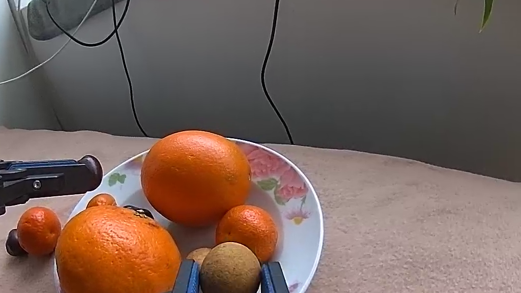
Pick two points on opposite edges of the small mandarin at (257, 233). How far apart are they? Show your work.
Physical size ≈ 3.6 cm
Edges: (220, 219), (278, 241)
Apparent size = √((278 − 220)² + (241 − 219)²) = 62 px
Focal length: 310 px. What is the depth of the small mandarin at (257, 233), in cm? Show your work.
Distance = focal length × physical size ÷ apparent size = 310 × 3.6 ÷ 62 = 18.0 cm
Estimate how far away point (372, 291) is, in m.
0.17
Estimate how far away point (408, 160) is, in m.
0.24
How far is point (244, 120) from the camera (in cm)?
44.3
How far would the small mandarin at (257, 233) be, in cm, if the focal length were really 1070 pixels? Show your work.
Distance = focal length × physical size ÷ apparent size = 1070 × 3.6 ÷ 62 = 62.1 cm
